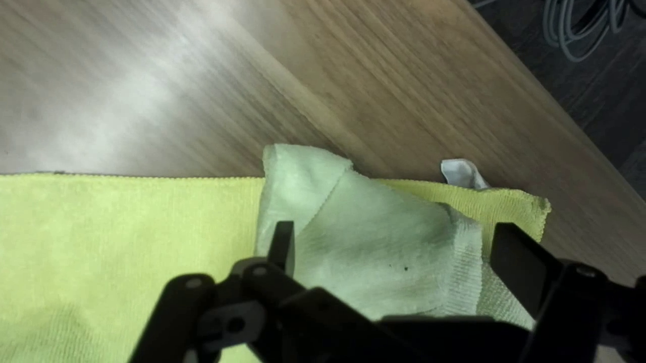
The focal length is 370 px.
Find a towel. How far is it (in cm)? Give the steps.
Pixel: (373, 247)
Endpoints: (261, 195), (480, 294)
Apparent size = √((480 − 261)² + (294 − 195)²) = 240 px
Real size ≈ 12.4 cm
Depth = focal length × real size ÷ apparent size = 370 × 12.4 ÷ 240 = 19.1 cm
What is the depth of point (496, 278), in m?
0.21
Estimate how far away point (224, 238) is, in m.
0.20
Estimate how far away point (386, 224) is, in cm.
17.5
